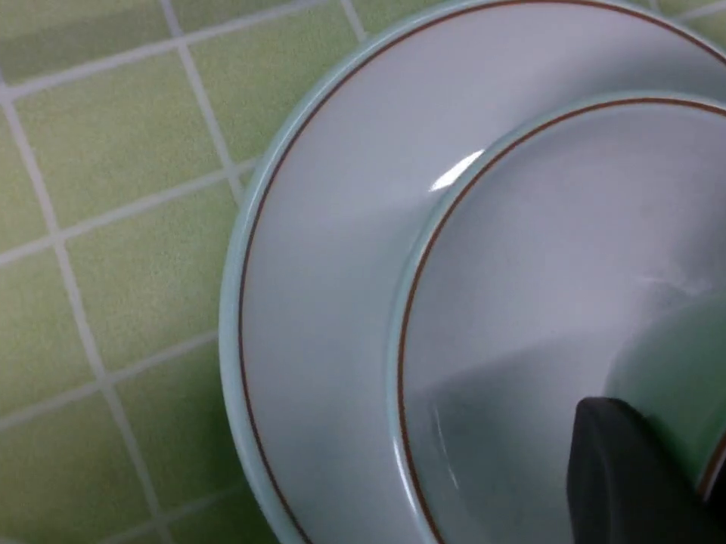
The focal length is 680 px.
How far is the surface at (6,200) from me, looking through this camera? Round it. Say it as you would aloud.
Answer: Eighteen centimetres
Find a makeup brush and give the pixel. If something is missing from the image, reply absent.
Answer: absent
Find the distance between the bowl at (572,250) and the camera. Round it. Say it as you would aloud. If something is missing from the image, reply absent.
Answer: Nineteen centimetres
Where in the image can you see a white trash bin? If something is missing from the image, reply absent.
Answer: absent
